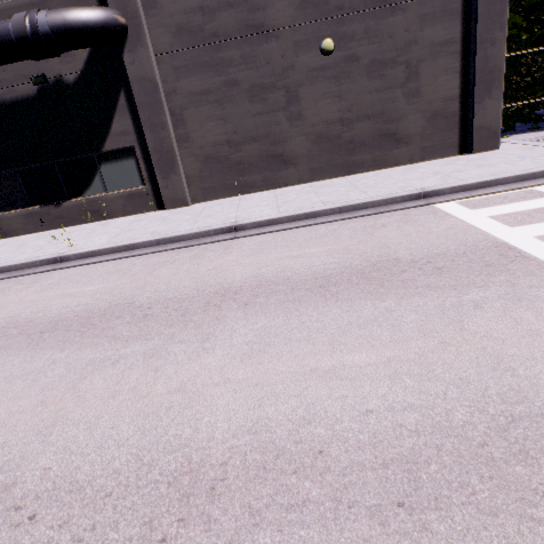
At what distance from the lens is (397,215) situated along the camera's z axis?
9069 mm

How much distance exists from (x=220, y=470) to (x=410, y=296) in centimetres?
362

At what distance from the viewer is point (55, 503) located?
3.23 metres

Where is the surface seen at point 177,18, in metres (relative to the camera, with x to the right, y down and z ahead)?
(-2.97, -7.92, 11.14)

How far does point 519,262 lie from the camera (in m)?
5.93

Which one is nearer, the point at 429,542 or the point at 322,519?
the point at 429,542

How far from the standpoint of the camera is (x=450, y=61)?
1199 centimetres

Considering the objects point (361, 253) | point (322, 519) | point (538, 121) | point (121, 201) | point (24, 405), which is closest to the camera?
point (322, 519)

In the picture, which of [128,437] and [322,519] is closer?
[322,519]

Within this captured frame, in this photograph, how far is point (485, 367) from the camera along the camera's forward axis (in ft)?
13.0

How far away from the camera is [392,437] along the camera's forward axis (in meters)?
3.36

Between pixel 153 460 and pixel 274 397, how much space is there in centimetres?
135

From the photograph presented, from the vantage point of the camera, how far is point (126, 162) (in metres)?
12.9

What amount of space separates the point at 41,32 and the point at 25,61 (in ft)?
7.10

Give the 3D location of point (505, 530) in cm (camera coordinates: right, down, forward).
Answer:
(156, 173, 257)

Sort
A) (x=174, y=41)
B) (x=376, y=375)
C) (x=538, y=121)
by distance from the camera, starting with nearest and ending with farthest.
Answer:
(x=376, y=375) → (x=174, y=41) → (x=538, y=121)

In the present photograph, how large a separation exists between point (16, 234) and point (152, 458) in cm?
1373

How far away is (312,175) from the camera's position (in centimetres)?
1323

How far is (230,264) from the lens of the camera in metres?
7.90

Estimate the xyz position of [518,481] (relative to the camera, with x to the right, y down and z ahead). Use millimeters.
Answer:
(1824, 1559, 2851)

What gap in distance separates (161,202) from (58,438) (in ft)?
34.6

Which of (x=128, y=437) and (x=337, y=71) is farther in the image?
(x=337, y=71)

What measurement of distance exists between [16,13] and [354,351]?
14.2 m
